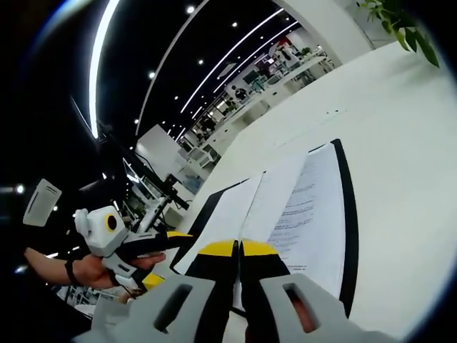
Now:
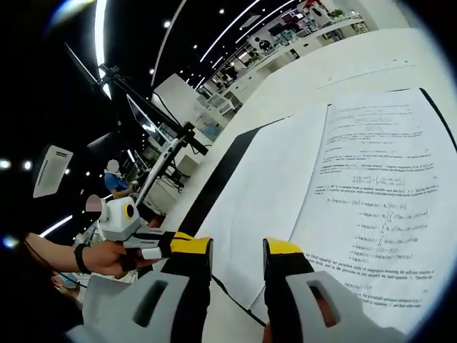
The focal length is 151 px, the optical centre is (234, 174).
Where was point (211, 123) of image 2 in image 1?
[192, 176]
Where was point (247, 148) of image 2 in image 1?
[215, 207]
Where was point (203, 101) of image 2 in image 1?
[184, 153]
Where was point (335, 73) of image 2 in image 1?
[281, 138]
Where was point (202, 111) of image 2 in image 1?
[183, 163]
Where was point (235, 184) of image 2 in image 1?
[207, 232]
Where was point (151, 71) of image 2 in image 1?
[136, 121]
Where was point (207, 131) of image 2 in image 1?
[189, 183]
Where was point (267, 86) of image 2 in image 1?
[235, 146]
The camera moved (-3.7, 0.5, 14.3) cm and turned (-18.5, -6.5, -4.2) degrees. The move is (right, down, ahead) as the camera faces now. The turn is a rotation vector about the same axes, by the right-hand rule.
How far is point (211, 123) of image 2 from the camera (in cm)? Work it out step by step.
Match in image 1: (192, 176)
Lens distortion: small
With the camera's turn undone = (192, 176) rotated by (18.5, 6.5, 4.2) degrees = (210, 124)
Disparity in x = 210 − 211 = -1 px, too small to triangulate
Depth ≈ 393.5 cm
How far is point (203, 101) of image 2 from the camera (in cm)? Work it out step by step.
Match in image 1: (184, 153)
Lens distortion: too large to triangulate
Depth ≈ 337.3 cm
